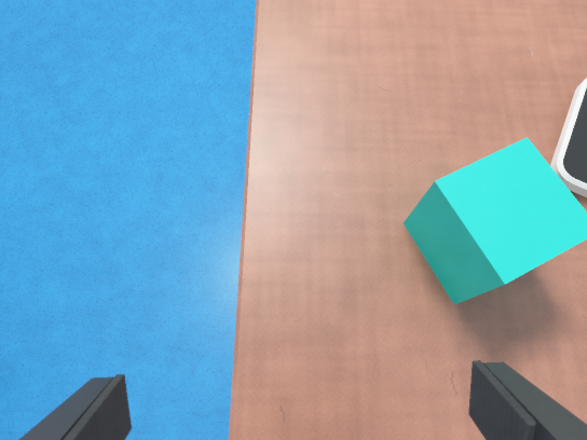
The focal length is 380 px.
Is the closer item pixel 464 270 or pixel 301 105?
pixel 464 270

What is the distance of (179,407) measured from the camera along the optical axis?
996 mm

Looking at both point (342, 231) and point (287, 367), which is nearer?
point (287, 367)

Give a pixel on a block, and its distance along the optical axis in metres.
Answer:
(496, 221), 0.133 metres

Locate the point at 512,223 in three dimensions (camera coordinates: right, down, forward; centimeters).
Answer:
(7.7, 0.1, 13.3)

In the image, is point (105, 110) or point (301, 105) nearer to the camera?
point (301, 105)

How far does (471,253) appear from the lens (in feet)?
0.45

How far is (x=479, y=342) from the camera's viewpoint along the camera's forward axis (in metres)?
0.16

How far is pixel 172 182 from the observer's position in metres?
1.24

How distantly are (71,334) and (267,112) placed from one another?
1112 mm

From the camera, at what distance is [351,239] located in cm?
17.6

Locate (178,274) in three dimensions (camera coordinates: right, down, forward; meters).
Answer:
(-0.334, 0.160, 1.127)

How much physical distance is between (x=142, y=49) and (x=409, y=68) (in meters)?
1.46

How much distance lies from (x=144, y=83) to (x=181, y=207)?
50.1 cm

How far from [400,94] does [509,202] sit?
0.10 metres

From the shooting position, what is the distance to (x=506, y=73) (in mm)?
211

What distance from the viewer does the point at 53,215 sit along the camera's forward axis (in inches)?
47.03

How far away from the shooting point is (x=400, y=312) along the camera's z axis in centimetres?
16.4
